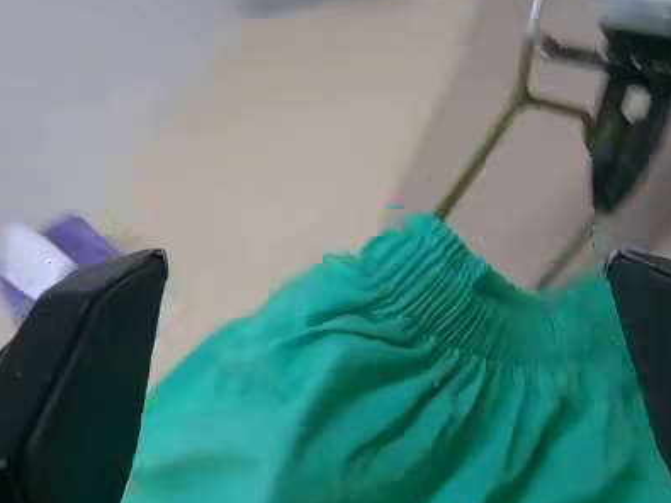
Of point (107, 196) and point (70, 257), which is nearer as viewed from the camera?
point (70, 257)

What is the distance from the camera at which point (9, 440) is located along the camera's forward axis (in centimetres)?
6.0

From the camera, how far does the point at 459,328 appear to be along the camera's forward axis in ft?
1.035

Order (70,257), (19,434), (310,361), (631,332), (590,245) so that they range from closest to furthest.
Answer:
(19,434), (631,332), (310,361), (590,245), (70,257)

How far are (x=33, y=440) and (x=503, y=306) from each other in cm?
29.0

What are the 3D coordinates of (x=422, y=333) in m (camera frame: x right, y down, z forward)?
(0.039, 0.038, 0.310)

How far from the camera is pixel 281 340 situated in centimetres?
29.7

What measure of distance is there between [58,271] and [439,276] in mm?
358

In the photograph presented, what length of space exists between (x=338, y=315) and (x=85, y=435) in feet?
0.767

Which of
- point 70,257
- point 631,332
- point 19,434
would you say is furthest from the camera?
point 70,257

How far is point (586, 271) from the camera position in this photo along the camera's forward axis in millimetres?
421

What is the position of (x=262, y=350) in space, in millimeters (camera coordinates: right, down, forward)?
(-33, 44, 297)

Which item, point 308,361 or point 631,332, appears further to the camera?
point 308,361

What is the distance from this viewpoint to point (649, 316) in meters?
0.096

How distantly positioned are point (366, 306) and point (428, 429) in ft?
0.197

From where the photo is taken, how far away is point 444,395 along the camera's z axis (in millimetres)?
303

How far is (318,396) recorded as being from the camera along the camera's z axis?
0.917ft

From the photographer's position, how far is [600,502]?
0.294 meters

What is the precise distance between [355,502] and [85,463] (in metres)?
0.221

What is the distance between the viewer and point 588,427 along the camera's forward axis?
1.016 feet

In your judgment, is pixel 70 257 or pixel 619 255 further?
pixel 70 257

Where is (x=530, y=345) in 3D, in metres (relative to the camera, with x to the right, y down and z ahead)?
(0.095, 0.046, 0.330)

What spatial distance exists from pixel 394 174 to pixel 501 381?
0.291 meters
